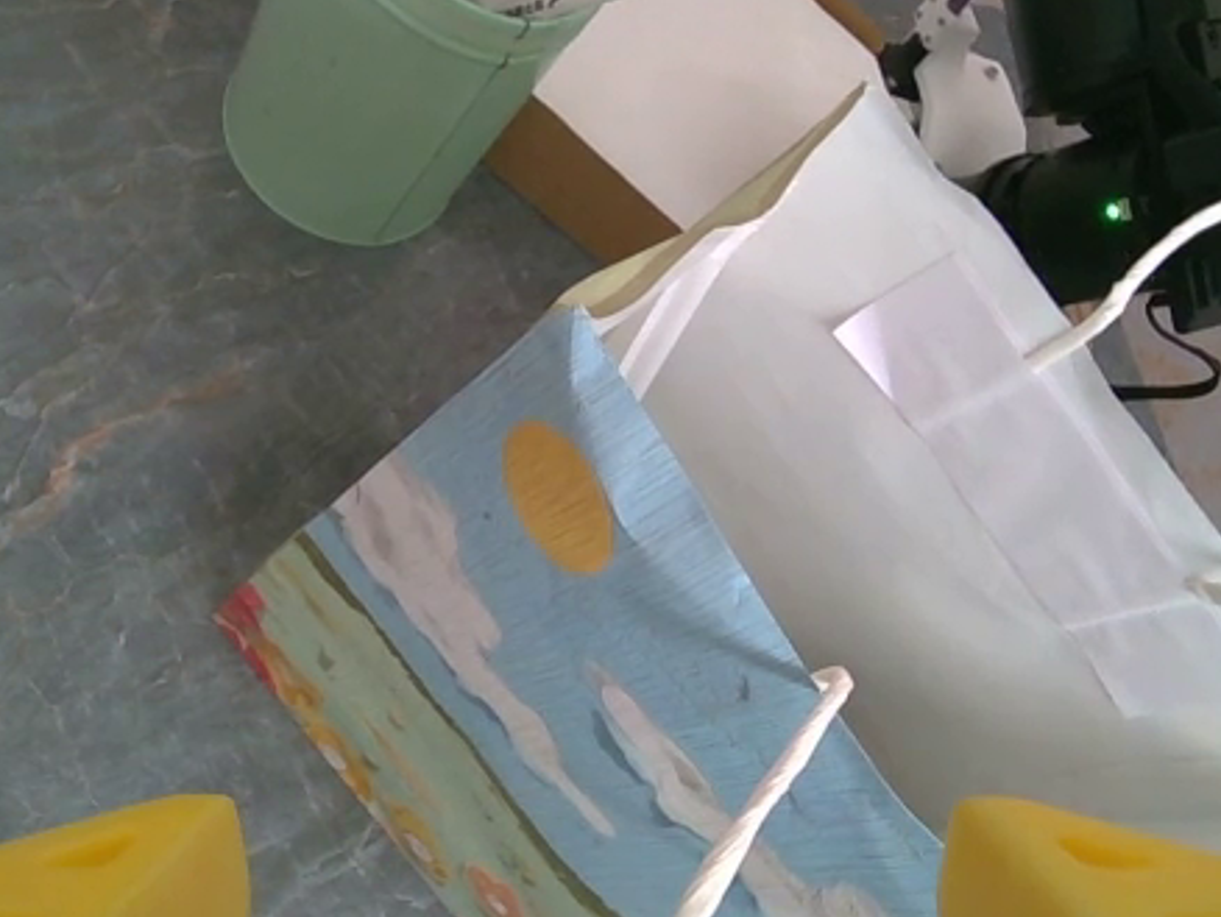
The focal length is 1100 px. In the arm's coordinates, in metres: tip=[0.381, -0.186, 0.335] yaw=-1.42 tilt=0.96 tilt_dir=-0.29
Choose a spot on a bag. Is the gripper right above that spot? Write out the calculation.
Bag: at (648, 578)
Where the gripper would land: (94, 871)
Error right in the image: about 0.050 m
Error up in the image: about 0.046 m
Image right, in the arm's axes = (cos(yaw), sin(yaw)) = (cos(-1.42), sin(-1.42)) = (0.150, -0.989)
Image up, in the arm's axes = (-sin(yaw), cos(yaw)) = (0.989, 0.150)
Move = error right * image right + error up * image up = 0.050 * (0.150, -0.989) + 0.046 * (0.989, 0.150) = (0.053, -0.043) m
Goal = tip + move = (0.381, -0.186) + (0.053, -0.043) = (0.434, -0.229) m
Distance to move = sqrt(0.053^2 + (-0.043)^2) = 0.068 m
Lined up (within 0.02 m)? 0.068 >= 0.02, so no
